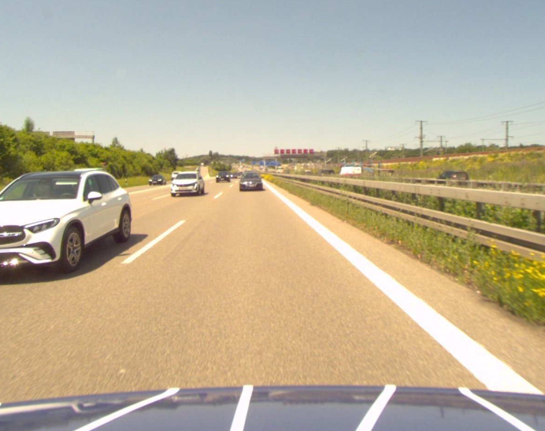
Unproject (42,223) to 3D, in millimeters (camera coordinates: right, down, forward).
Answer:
(-3467, 118, 6171)

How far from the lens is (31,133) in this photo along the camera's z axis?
4721 centimetres

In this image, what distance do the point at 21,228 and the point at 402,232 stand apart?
6616 mm

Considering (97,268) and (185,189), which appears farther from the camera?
(185,189)

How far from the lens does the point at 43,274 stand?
23.1 feet

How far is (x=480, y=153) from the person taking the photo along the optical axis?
203 feet

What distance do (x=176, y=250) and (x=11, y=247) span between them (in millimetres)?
3497

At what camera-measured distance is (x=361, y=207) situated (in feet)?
39.8

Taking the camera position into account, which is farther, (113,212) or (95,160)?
(95,160)

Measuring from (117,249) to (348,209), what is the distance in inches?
312

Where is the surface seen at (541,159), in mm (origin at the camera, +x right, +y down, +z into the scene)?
(27446, -5918, 44427)

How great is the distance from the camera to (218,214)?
15.8m

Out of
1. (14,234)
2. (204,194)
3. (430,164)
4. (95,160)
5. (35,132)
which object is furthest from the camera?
(430,164)

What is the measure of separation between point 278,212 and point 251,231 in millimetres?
4745

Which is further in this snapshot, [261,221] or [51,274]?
[261,221]

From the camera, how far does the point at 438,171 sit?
59.7m

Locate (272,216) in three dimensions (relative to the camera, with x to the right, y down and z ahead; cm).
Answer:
(-5, 0, 1486)

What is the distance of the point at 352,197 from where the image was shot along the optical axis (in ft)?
42.5

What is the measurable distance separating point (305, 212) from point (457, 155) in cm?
5988

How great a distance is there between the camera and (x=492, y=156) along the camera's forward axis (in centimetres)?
5770

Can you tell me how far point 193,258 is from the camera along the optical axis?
8.18 meters

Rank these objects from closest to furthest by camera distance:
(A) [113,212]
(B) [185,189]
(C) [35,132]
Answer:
(A) [113,212]
(B) [185,189]
(C) [35,132]

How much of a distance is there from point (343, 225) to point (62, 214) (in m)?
7.82
